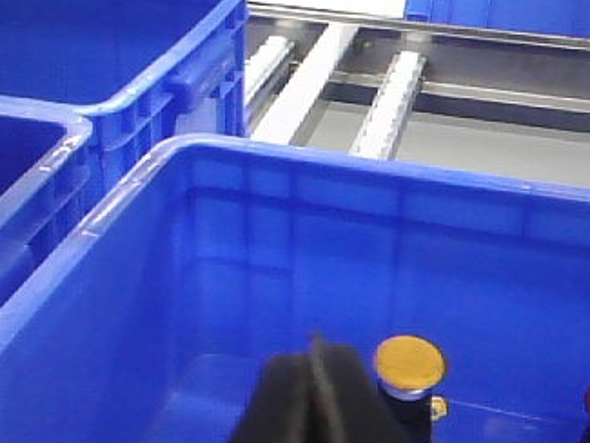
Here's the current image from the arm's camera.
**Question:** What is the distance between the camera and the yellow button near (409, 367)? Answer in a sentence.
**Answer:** It's roughly 46.0 centimetres from the lens.

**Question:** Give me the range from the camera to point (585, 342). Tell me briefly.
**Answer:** 48.9 centimetres or so.

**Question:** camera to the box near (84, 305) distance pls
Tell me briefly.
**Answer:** Maybe 41.4 centimetres.

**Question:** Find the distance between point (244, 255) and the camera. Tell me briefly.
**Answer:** Roughly 52.5 centimetres.

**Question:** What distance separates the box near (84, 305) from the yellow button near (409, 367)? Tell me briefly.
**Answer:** Roughly 16.6 centimetres.

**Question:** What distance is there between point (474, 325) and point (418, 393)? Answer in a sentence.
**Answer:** It's about 6.8 centimetres.

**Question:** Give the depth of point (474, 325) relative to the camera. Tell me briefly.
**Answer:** 50.4 centimetres, roughly.

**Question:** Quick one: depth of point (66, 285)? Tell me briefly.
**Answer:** About 39.5 centimetres.

